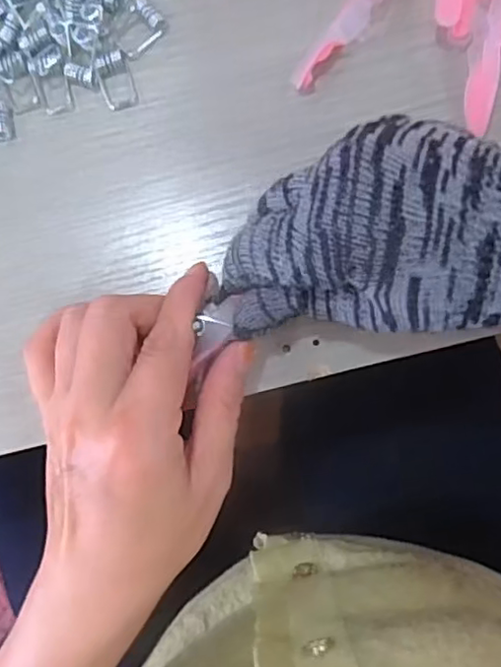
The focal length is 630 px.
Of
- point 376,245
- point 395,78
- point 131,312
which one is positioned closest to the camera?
point 376,245

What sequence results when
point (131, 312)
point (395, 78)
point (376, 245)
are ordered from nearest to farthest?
point (376, 245) → point (131, 312) → point (395, 78)

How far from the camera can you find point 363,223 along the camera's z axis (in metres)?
0.20

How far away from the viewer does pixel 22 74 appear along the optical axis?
289 millimetres

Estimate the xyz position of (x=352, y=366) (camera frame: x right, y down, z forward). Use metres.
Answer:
(0.045, 0.015, 0.278)

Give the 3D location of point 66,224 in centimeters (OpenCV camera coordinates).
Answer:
(-8.1, -4.7, 28.9)

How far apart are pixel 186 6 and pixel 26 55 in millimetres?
72

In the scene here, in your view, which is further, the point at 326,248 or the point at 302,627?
the point at 302,627

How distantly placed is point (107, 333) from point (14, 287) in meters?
0.07

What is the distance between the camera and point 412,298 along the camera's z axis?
21.7 centimetres

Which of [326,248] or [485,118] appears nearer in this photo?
[326,248]

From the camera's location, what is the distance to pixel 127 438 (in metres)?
0.22

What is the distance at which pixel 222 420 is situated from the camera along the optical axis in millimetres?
250

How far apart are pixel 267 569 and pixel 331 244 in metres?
0.23

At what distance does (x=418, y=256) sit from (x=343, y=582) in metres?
0.20

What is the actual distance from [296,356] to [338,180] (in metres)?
0.09

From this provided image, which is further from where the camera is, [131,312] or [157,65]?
[157,65]

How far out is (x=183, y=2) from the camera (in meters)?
0.29

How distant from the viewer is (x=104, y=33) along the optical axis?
28.6cm

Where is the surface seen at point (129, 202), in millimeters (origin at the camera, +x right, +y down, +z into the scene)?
(-53, -57, 289)

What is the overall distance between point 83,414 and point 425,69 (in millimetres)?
203

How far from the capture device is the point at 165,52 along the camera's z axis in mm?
289

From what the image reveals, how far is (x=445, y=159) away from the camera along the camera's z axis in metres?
0.22
